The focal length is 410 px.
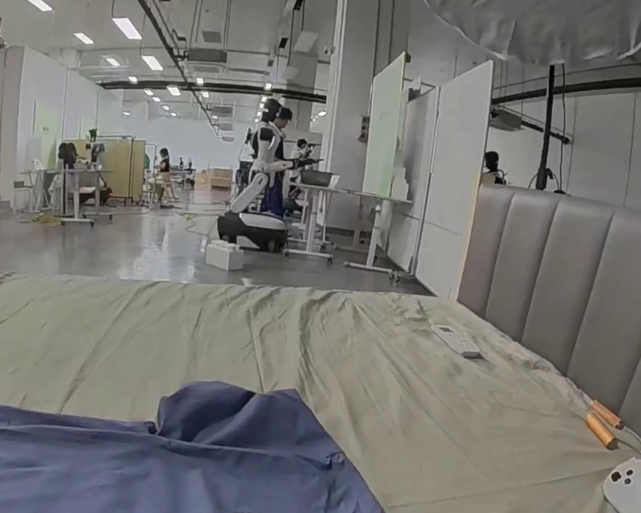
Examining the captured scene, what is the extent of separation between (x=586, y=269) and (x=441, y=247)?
2.50 m

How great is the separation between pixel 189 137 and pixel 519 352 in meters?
7.21

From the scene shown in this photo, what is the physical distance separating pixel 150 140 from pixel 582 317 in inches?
295.01

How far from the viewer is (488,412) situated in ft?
1.84

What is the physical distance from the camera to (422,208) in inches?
144.63

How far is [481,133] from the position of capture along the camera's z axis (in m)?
2.62

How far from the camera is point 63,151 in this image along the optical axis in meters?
5.42

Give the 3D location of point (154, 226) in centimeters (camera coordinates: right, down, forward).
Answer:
(-216.8, -45.7, 520.5)

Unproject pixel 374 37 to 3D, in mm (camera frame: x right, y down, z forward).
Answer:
(909, -3330, 5822)

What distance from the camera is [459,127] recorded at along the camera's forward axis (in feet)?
9.84

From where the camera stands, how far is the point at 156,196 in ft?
22.21

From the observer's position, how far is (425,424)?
1.669 ft

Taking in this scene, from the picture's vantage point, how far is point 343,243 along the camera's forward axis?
208.49 inches

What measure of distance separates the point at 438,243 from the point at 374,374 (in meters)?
2.77

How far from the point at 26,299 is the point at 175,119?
705.6 cm

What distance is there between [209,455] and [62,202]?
251.83 inches

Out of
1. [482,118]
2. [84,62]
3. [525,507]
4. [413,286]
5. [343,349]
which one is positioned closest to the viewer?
[525,507]

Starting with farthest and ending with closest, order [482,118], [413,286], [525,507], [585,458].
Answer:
[413,286], [482,118], [585,458], [525,507]

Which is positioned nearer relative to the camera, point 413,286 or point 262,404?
point 262,404

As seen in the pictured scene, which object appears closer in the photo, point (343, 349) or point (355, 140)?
point (343, 349)

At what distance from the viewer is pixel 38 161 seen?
6065 mm

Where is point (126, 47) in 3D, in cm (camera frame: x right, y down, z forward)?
(-339.8, -413.7, 670.5)
